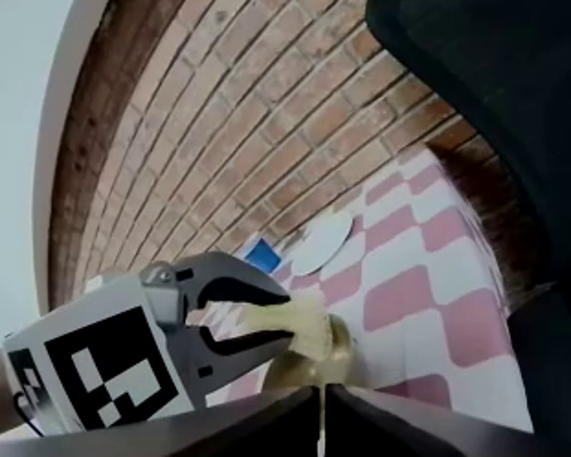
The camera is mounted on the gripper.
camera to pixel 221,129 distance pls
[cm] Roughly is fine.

64

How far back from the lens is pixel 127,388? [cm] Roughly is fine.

11

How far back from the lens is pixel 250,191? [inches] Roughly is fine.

28

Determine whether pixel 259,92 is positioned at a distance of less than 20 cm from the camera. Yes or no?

no

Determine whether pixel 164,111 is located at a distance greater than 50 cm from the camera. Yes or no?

yes

